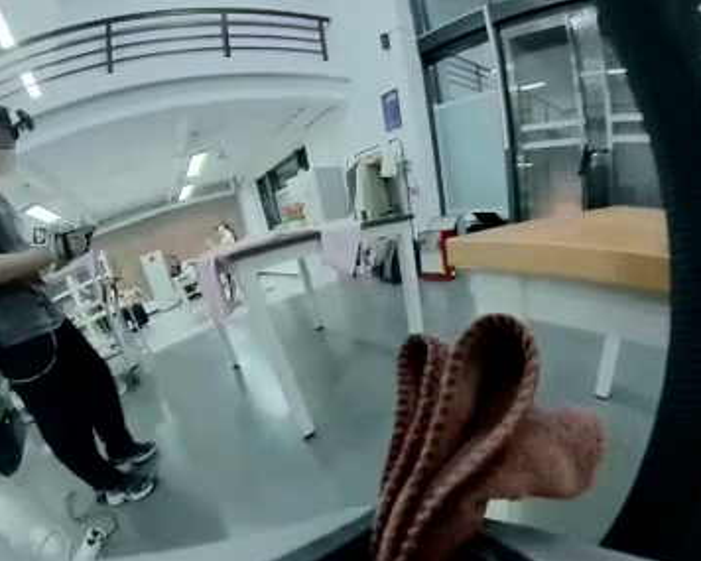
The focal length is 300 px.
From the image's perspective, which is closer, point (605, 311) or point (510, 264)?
point (605, 311)

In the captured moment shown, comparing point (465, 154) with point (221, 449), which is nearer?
point (221, 449)

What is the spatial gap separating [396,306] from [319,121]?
135.29 inches

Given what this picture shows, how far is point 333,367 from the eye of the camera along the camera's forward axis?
1.674 metres

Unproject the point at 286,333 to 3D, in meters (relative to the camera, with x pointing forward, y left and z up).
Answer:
(2.446, 0.530, -0.419)

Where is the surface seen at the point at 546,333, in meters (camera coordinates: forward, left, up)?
(1.490, -1.136, -0.263)

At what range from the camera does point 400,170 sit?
3298 mm

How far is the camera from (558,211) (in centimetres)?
237.2

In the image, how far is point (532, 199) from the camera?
257.8 cm

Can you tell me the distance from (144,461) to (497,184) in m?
3.534

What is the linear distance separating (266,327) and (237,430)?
2.122ft

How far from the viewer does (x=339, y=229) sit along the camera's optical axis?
1.113 m

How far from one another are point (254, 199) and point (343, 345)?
5697mm

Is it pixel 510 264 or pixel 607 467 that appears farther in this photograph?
pixel 607 467

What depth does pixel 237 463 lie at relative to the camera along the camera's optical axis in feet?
3.475

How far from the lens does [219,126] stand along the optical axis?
4063 mm

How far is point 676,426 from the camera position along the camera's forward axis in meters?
0.073

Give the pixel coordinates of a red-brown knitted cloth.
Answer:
(457, 428)
